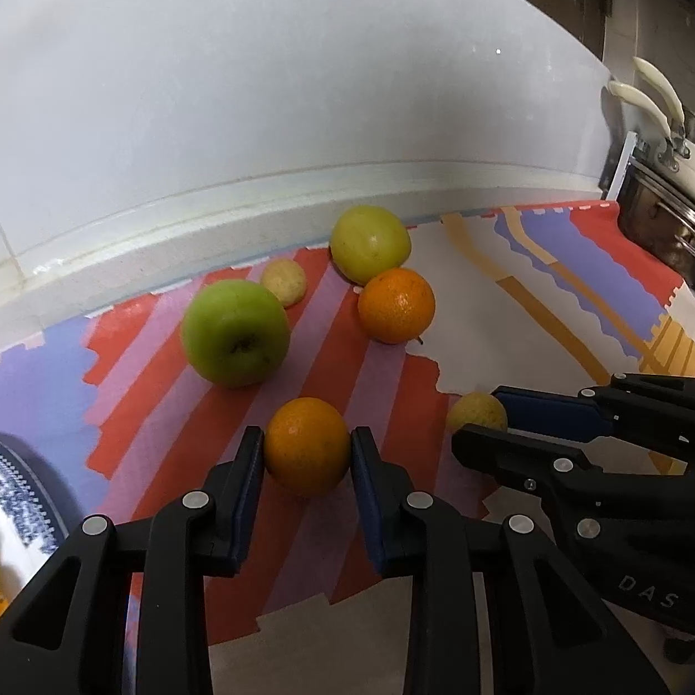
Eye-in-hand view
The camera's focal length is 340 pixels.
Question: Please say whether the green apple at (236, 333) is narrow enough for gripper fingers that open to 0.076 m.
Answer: yes

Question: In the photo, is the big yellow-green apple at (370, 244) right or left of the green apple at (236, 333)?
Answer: right

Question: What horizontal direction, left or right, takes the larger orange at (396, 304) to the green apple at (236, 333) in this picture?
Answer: left

